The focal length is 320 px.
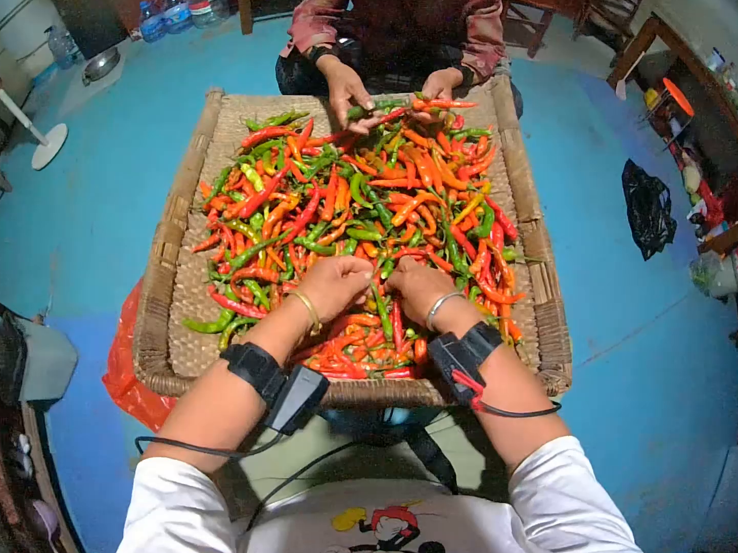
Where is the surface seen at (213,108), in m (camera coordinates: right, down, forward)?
(-0.317, -0.349, 0.525)

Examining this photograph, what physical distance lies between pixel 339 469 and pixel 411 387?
0.468 ft

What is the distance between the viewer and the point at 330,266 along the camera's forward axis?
1.112ft

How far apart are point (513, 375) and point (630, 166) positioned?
5.611 ft

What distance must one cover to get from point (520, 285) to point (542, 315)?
6.6cm

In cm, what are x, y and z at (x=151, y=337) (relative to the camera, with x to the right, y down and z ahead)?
(-26.0, 7.5, 30.7)

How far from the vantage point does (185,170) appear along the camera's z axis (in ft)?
1.444

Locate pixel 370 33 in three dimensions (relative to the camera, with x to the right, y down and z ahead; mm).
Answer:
(19, -857, 867)

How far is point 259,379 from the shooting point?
0.877 feet

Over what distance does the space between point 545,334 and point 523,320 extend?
4.6 cm

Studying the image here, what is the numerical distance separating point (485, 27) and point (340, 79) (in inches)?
15.18

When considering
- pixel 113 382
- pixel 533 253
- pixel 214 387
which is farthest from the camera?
pixel 113 382

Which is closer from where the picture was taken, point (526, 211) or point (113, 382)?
point (526, 211)

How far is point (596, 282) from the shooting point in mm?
980

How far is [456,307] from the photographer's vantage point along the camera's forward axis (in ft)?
1.126

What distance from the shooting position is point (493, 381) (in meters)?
0.288

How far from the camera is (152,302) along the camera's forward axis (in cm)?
32.5

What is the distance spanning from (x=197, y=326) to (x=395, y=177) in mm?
362

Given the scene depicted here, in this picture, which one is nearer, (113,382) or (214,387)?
(214,387)

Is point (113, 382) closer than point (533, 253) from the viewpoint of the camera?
No

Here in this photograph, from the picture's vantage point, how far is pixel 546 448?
0.245 meters

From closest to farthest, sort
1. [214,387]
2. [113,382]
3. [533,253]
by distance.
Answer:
[214,387] → [533,253] → [113,382]

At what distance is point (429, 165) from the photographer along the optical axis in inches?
18.58
